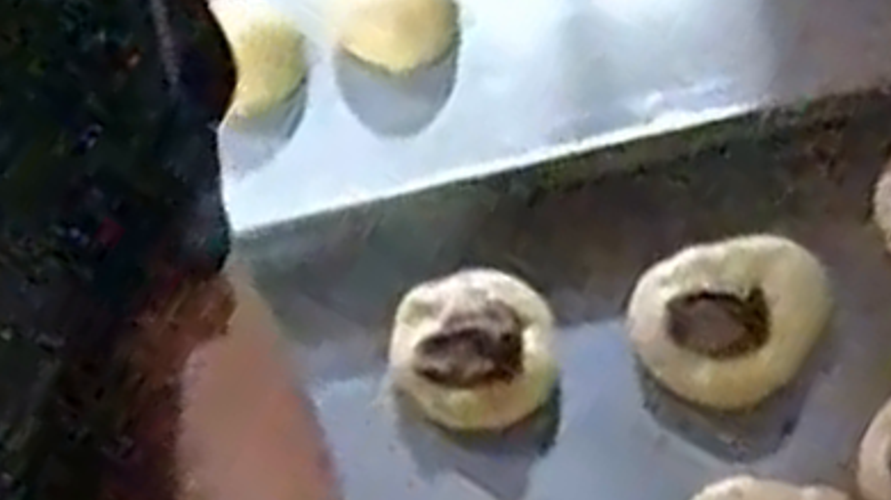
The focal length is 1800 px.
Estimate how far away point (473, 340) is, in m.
0.697
